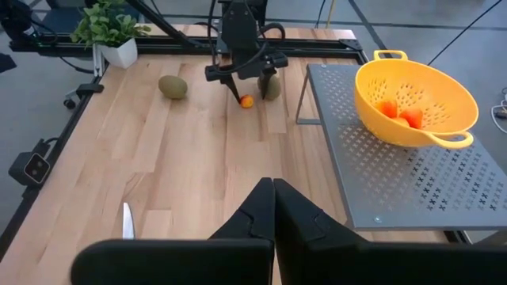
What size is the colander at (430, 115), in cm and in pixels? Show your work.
Actual size ≈ 15.3 cm
Opposite edges: (356, 77), (472, 137)
Size in pixels = √((472 − 356)² + (137 − 77)²) = 131 px
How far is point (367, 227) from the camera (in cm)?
29.3
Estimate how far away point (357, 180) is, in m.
0.332
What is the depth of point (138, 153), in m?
0.525
